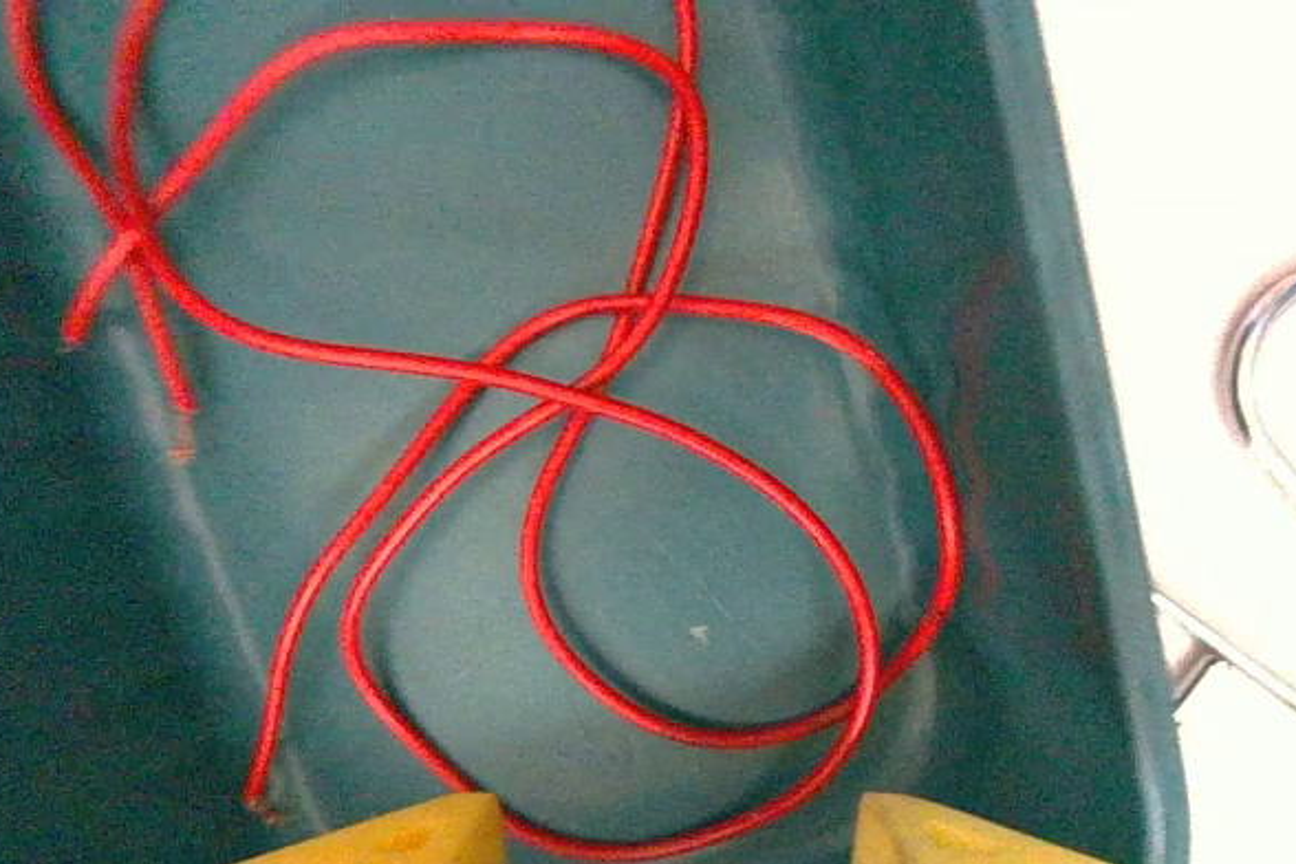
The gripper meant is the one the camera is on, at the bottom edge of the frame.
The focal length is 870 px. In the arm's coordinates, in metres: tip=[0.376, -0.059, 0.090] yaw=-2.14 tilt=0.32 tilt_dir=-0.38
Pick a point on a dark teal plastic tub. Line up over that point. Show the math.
Dark teal plastic tub: pixel (419, 199)
Going straight down, the gripper lands at: (701, 649)
Offset right in the image: about -0.051 m
Offset up in the image: about 0.081 m
Image right, in the arm's axes = (cos(yaw), sin(yaw)) = (cos(-2.14), sin(-2.14)) = (-0.539, -0.842)
Image up, in the arm's axes = (-sin(yaw), cos(yaw)) = (0.842, -0.539)
Move = offset right * image right + offset up * image up = -0.051 * (-0.539, -0.842) + 0.081 * (0.842, -0.539) = (0.096, -0.001) m
New position = tip + move = (0.376, -0.059) + (0.096, -0.001) = (0.472, -0.060) m
Distance to move = sqrt(0.096^2 + (-0.001)^2) = 0.096 m
Lined up to begin with (within 0.02 m)? 0.096 >= 0.02, so no
